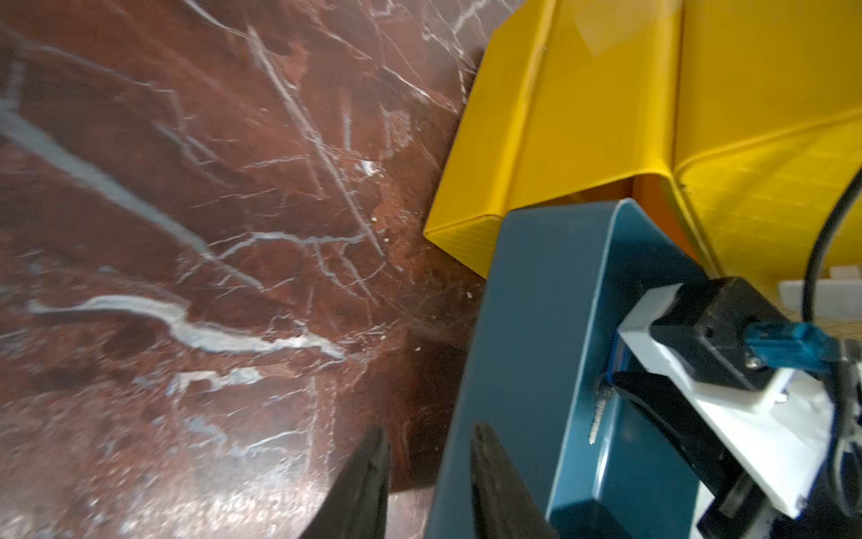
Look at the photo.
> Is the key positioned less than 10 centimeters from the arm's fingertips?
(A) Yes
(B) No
(B) No
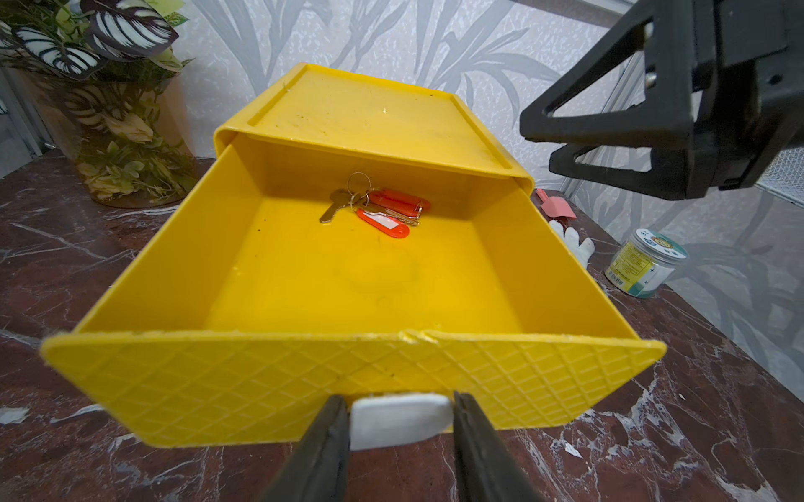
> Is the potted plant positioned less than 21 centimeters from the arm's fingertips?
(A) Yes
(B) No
(B) No
